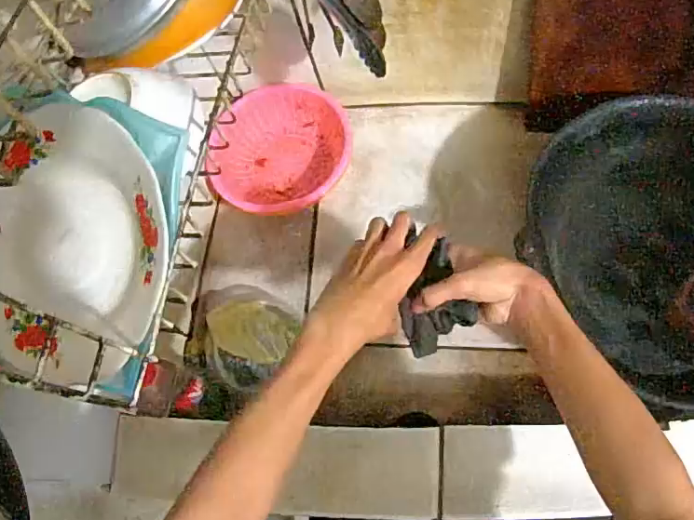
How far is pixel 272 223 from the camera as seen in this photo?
0.863 meters

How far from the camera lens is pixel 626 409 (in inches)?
15.44

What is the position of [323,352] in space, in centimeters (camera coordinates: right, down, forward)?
(-1.9, 7.4, 45.6)

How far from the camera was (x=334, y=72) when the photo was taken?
854mm

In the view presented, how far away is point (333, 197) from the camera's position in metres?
0.857

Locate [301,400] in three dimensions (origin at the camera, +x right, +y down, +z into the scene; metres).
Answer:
(-0.036, 0.109, 0.436)

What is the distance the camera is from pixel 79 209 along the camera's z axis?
0.398 metres

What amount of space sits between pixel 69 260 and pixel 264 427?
198 mm

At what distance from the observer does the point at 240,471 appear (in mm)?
384

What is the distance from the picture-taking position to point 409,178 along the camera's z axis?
0.855 metres

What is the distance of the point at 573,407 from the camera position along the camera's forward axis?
0.428 metres

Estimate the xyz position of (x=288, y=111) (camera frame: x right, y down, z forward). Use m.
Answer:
(-0.091, -0.232, 0.870)

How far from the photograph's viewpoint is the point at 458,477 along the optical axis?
0.573 meters

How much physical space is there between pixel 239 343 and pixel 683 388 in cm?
59.1
